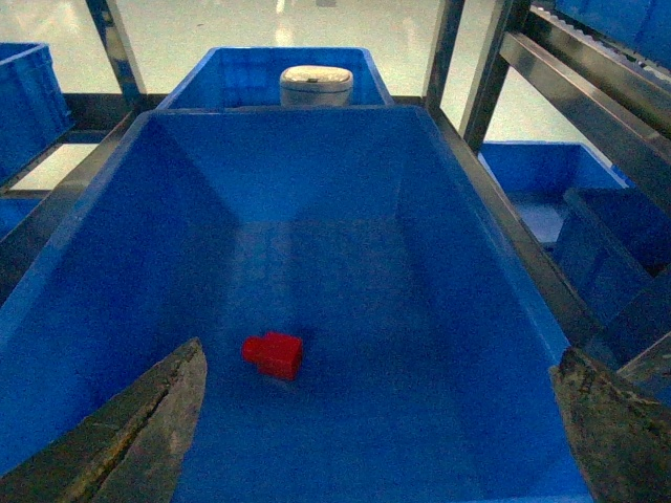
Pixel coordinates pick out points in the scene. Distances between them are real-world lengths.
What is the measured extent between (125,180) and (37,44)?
69.0 cm

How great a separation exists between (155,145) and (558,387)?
52.1 cm

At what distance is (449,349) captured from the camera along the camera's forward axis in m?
0.423

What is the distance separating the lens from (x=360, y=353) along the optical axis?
1.483 ft

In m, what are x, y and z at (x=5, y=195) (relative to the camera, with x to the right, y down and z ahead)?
(-0.645, -0.122, 0.791)

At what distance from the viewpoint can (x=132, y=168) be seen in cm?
44.1

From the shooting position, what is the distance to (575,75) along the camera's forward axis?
24.33 inches

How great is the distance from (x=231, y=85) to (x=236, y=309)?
0.623m

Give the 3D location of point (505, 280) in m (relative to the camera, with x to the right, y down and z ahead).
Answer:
(0.119, 0.015, 0.305)

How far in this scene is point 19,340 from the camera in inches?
10.24

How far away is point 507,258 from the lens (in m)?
0.318

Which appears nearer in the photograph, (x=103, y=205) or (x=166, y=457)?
(x=166, y=457)

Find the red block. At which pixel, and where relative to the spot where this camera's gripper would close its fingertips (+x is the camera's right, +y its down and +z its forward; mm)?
[274, 354], offset (-77, 71, 307)

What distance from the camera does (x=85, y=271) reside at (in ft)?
1.109

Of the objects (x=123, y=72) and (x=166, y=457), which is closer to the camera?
(x=166, y=457)

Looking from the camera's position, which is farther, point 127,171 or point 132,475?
point 127,171

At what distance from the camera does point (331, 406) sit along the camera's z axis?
40.4 centimetres

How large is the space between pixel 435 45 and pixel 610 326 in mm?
719
